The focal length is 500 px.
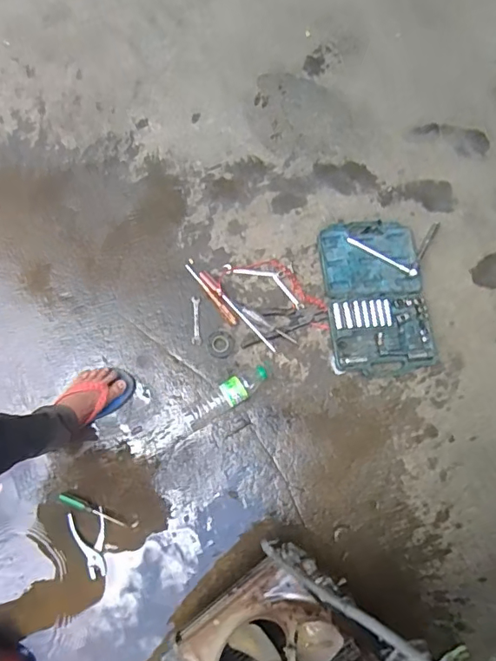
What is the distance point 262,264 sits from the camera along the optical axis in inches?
49.35

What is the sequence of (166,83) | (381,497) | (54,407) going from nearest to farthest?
(54,407)
(381,497)
(166,83)

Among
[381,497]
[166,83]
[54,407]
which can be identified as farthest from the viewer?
[166,83]

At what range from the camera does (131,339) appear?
46.50 inches

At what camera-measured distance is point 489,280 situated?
1.283 m

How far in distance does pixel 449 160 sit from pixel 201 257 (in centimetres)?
69.7

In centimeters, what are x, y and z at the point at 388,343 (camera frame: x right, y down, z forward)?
(32.0, 2.9, 120.3)

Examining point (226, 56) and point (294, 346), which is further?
point (226, 56)

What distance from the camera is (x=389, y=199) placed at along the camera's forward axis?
1309 mm

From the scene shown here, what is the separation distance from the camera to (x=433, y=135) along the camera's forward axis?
53.41 inches

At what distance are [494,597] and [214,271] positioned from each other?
3.063ft

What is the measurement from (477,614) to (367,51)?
55.07 inches

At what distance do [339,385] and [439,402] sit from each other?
0.763 feet

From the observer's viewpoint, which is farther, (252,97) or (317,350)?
(252,97)

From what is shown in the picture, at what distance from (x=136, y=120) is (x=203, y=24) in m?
0.342

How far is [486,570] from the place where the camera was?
3.718 ft

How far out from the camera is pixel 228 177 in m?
1.285

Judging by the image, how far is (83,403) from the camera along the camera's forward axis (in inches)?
42.08

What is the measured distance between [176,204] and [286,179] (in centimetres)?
29.0

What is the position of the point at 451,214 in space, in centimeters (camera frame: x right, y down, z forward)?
(50.3, -29.4, 131.4)

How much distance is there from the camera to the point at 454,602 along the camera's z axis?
1118 millimetres

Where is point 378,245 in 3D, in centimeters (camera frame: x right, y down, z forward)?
(31.1, -21.0, 126.0)
